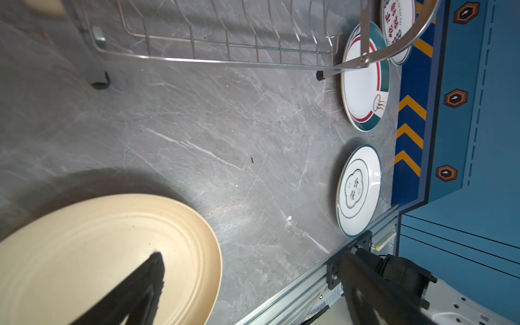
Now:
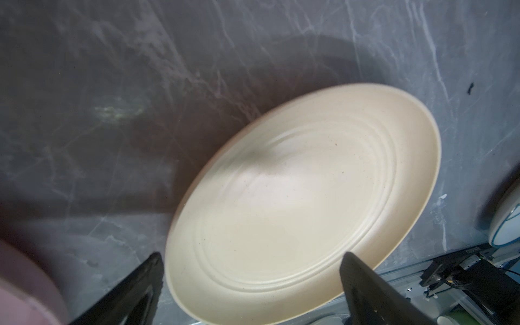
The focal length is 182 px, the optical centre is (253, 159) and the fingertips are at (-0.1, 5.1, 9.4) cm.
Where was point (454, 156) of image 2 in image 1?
[274, 194]
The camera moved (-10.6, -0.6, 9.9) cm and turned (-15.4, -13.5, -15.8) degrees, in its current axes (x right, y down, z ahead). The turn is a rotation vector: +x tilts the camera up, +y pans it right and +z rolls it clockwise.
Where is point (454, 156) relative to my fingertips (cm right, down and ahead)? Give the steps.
Match in image 1: (274, 194)
Lens distortion: small
Without the rotation = (274, 194) rotated by (15.4, 13.5, 15.8) degrees = (314, 156)
Shift in x = 314 - 454 = -140 px
Pixels from centre = 314 - 253 = 61 px
Depth = (focal length * move right - pixels from centre * move ahead) / shift = (182 * (-10.6) - 61 * 9.9) / (-140) = (-1929.2 - 603.9) / (-140) = -2533.1 / (-140) = 18.1 cm
Right of the camera = (x - centre x) * depth / focal length = (454 - 253) * 18.1 / 182 = 20.0 cm
Down from the camera = (y - centre y) * depth / focal length = (156 - 159) * 18.1 / 182 = -0.3 cm
From the fingertips = (right, down, depth) - fingertips = (20.0, -0.3, 18.1) - (-0.1, 5.1, 9.4) = (20.1, -5.4, 8.7) cm
If I closed now, would that point be between the fingertips? no
